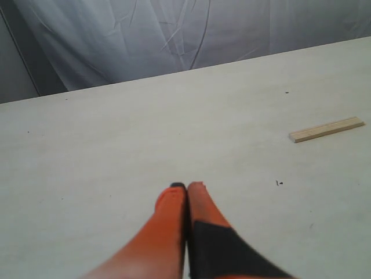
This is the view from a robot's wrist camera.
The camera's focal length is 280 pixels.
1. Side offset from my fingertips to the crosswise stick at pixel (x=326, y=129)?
Lining my fingers up with the crosswise stick at pixel (x=326, y=129) takes a sideways move of 8.1 inches to the right.
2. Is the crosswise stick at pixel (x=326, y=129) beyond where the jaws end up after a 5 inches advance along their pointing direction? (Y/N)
Y
